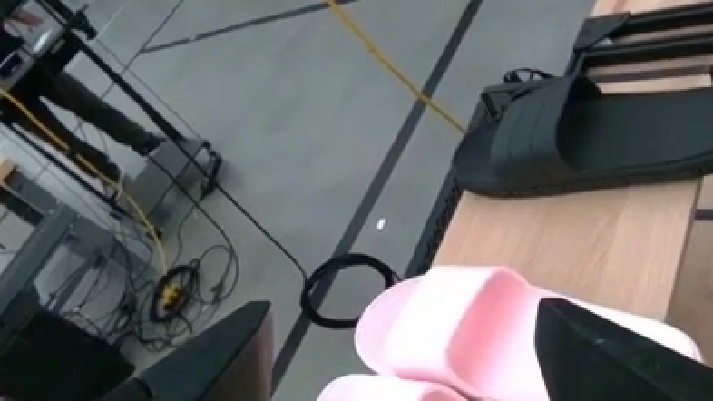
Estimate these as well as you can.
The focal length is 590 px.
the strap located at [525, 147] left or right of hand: Right.
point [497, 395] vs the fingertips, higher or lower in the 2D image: Lower.
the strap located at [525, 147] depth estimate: 49 centimetres.
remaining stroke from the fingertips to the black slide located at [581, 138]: 40 centimetres.
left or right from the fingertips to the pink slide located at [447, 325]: Right.
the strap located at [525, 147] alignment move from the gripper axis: Right 14 centimetres, down 6 centimetres.
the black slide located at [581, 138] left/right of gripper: Right.
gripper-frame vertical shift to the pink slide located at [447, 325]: Down 16 centimetres.
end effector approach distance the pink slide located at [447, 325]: 26 centimetres.
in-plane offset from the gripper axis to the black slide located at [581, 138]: Right 19 centimetres, down 5 centimetres.
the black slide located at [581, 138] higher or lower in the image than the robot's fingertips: Higher.
